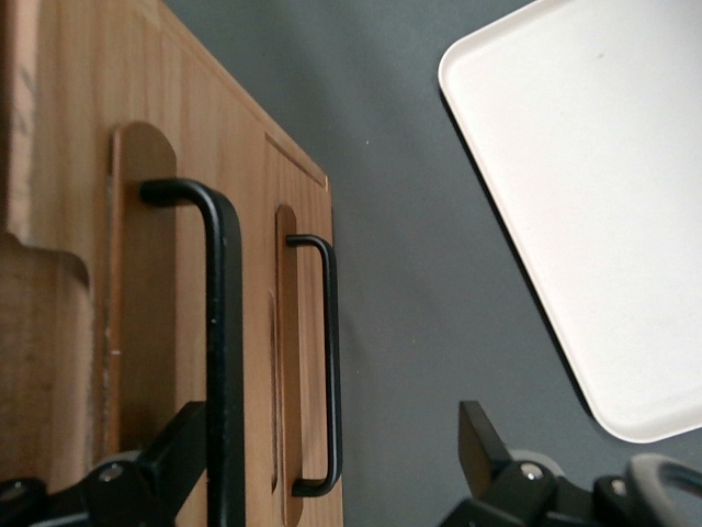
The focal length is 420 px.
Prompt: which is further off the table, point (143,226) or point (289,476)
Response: point (143,226)

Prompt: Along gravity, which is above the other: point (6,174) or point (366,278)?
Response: point (6,174)

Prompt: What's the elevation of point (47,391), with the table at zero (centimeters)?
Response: 30.8

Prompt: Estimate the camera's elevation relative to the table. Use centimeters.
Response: 40.1

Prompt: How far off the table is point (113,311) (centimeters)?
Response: 29.4

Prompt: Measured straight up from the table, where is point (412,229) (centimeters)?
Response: 0.0

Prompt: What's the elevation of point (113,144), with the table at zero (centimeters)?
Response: 29.3

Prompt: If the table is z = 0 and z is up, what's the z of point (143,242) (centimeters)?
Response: 28.2

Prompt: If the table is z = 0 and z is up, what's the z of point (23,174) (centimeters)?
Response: 32.0

